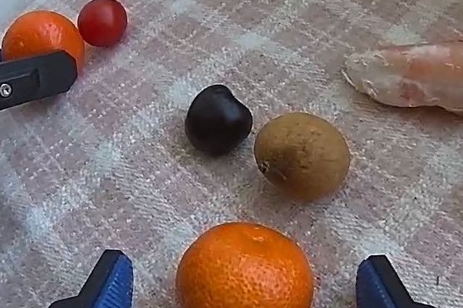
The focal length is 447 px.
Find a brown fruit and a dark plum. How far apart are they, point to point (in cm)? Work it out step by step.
Brown fruit: pixel (301, 154), depth ~ 13.0 cm
Dark plum: pixel (218, 119), depth ~ 15.4 cm
Difference across the image ~ 2.8 cm
Depth difference = 15.4 - 13.0 = 2.4 cm
Total distance = sqrt(difference across the image**2 + depth difference**2) = sqrt(2.8**2 + 2.4**2) = 3.7 cm
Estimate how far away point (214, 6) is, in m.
0.21
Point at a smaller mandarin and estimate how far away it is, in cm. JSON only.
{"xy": [245, 296], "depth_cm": 10.5}
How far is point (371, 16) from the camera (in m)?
0.18
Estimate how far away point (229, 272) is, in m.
0.11
